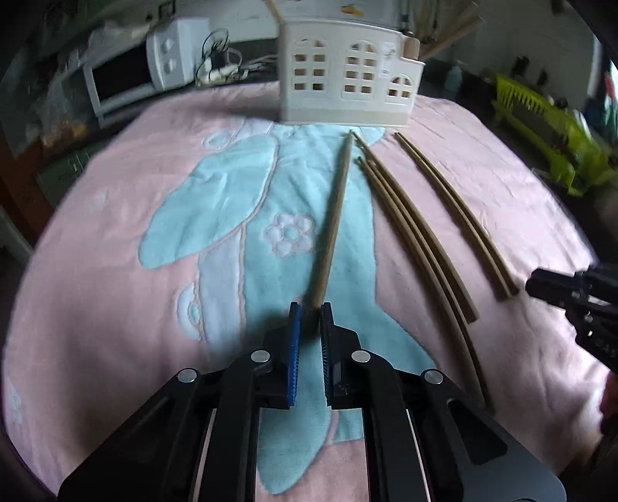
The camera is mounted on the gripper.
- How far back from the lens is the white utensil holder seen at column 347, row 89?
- Roughly 25 cm.
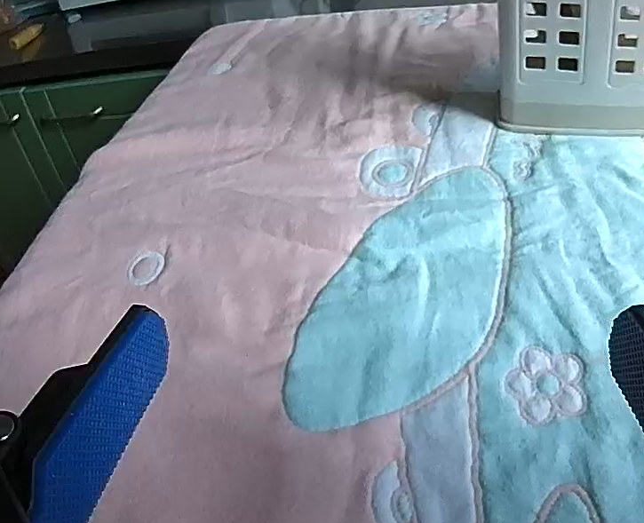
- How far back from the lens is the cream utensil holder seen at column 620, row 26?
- Roughly 28 cm.
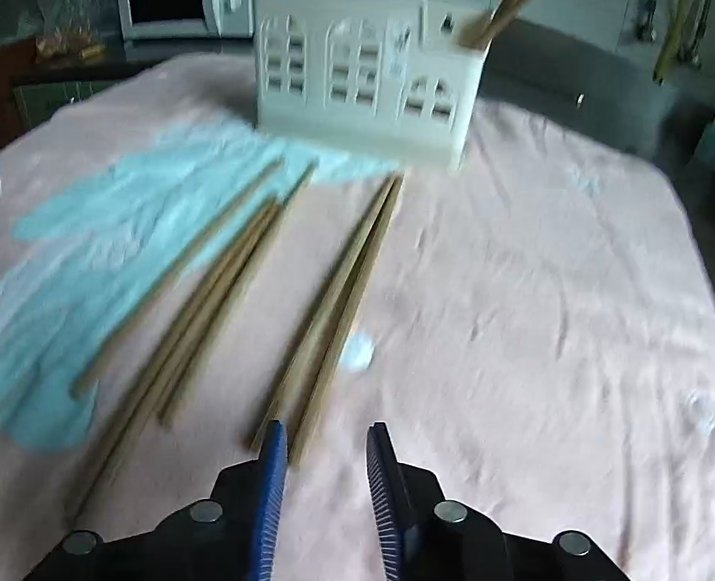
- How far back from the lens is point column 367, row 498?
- Roughly 15 cm.
